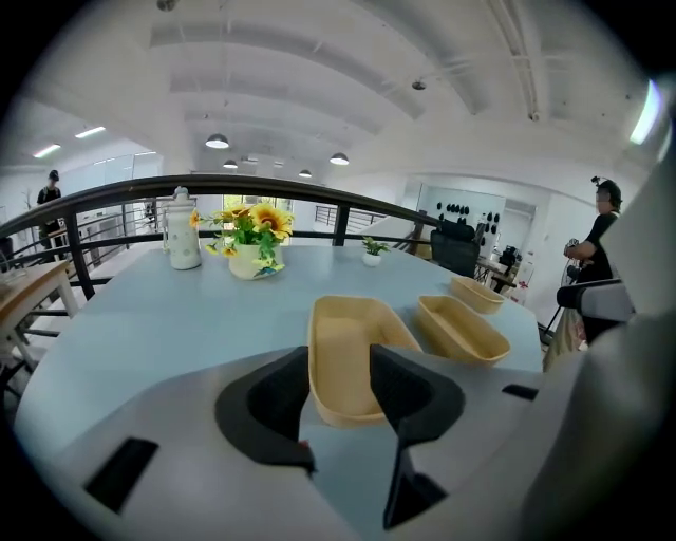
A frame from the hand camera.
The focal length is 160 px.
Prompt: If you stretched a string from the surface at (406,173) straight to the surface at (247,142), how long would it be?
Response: Close to 16.2 ft.

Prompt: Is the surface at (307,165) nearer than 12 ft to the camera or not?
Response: no

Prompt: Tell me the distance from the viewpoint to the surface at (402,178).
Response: 12.3 ft from the camera.

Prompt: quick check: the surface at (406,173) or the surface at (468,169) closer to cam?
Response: Pretty sure it's the surface at (468,169).

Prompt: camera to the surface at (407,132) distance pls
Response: About 10.3 ft.

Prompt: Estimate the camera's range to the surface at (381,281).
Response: Looks like 1.4 ft.

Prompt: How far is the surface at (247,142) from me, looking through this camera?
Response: 12.8 ft.

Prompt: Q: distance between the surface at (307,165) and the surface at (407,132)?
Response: Straight line: 12.7 ft.

